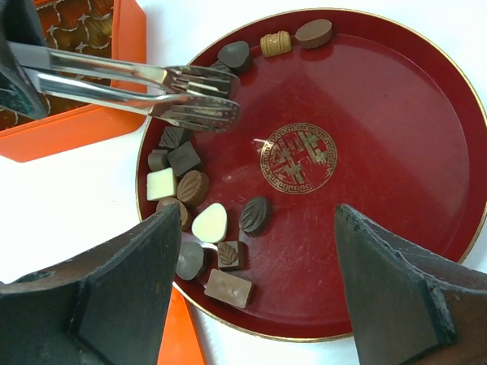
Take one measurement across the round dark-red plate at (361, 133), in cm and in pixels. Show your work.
Actual size ≈ 28.9 cm
Opposite edges: (327, 337), (350, 10)
Size in the image = sqrt((350 - 327)^2 + (337 - 10)^2) = 328 px
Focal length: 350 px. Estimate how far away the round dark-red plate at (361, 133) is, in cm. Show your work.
Depth = focal length * actual size / size in the image = 350 * 28.9 / 328 = 30.8 cm
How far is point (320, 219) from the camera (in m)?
0.29
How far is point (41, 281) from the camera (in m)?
0.07
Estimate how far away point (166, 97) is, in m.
0.26
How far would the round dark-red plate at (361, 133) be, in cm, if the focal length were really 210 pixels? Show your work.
Depth = focal length * actual size / size in the image = 210 * 28.9 / 328 = 18.5 cm
